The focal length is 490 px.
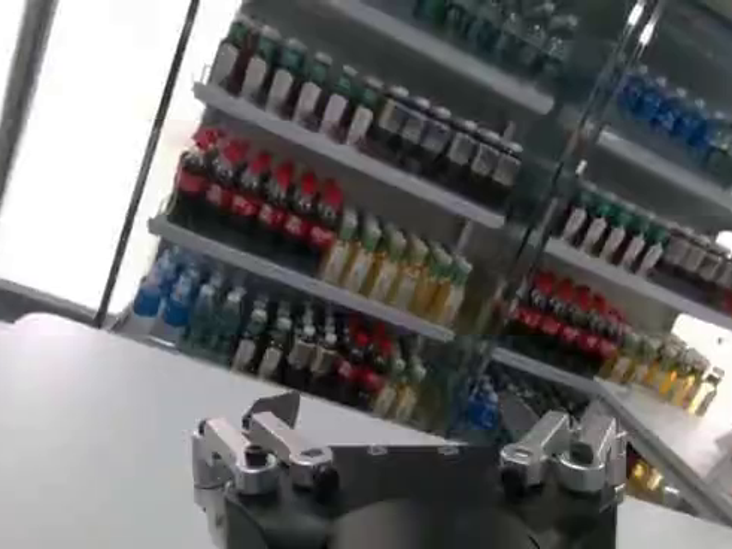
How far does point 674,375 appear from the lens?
1.588 meters

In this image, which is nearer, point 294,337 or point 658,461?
point 658,461

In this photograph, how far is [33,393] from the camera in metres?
0.446

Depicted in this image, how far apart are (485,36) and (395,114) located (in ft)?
1.061

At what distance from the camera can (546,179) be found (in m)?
1.277

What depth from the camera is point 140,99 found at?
1761 millimetres

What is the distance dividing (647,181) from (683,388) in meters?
0.698

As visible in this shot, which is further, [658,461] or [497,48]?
[497,48]

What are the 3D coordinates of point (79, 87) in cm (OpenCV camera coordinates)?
(-100.2, -65.6, 173.7)

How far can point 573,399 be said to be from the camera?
169.3 cm

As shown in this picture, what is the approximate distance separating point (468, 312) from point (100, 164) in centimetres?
141.5

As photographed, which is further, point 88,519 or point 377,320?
point 377,320

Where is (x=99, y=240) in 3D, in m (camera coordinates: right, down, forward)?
(-1.008, -0.127, 1.870)

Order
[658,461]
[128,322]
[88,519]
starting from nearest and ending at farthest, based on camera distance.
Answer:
1. [88,519]
2. [658,461]
3. [128,322]

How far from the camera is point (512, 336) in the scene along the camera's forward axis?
1.519 meters

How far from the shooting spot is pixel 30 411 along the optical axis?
16.69 inches

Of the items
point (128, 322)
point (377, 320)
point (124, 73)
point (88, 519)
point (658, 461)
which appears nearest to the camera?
point (88, 519)

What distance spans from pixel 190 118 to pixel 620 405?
1.527 metres

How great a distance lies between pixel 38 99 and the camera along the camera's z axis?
68.30 inches

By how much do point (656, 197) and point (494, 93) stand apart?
783 millimetres

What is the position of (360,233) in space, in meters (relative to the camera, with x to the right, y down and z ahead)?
(-0.016, -0.114, 1.383)

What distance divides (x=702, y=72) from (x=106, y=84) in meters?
2.039

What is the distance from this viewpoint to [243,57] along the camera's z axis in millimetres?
1236
